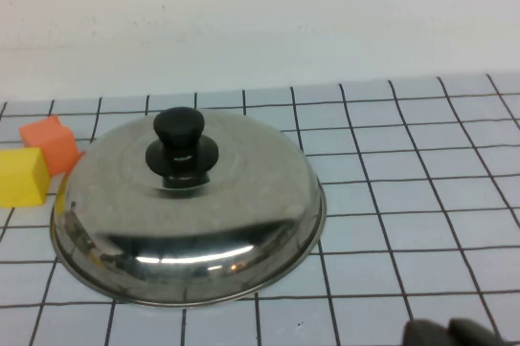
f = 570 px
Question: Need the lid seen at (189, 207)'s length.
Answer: approx. 22 cm

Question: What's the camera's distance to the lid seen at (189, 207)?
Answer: approx. 43 cm

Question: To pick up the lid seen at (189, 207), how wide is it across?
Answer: approx. 15 cm

